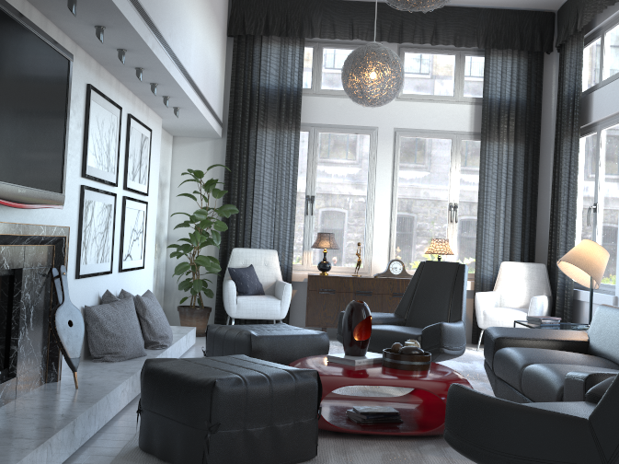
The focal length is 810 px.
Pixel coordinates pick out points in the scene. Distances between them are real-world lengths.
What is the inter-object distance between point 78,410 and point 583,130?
5592 mm

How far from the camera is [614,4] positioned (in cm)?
671

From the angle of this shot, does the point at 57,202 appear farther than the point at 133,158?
No

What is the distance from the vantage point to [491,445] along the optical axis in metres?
2.56

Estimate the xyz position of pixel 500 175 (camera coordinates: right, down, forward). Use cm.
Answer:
(187, -55, 792)

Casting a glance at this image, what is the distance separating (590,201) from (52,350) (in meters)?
5.04

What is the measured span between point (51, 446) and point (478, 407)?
1.53 meters

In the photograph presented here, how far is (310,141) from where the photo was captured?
26.4 ft

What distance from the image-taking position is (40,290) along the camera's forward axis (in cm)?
383

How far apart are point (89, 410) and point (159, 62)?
209cm

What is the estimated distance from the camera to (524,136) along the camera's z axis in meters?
7.97

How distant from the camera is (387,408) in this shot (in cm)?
422

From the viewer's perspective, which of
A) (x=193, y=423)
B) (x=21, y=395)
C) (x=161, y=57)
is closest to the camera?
(x=193, y=423)

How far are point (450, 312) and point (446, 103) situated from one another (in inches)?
121

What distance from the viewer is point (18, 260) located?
11.6ft

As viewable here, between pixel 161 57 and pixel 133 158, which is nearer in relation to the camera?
pixel 161 57

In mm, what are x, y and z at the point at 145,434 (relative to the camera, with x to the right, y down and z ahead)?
(-669, 826, 3352)

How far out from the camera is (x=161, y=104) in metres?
6.15

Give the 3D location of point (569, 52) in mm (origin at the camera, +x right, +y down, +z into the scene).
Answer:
(2404, -1652, 7482)

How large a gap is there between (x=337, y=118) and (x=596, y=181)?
99.9 inches

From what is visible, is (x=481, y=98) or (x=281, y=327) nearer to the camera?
(x=281, y=327)

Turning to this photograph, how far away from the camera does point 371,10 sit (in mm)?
7916

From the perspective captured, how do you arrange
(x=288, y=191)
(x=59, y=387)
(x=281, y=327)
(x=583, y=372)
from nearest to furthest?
(x=583, y=372) < (x=59, y=387) < (x=281, y=327) < (x=288, y=191)
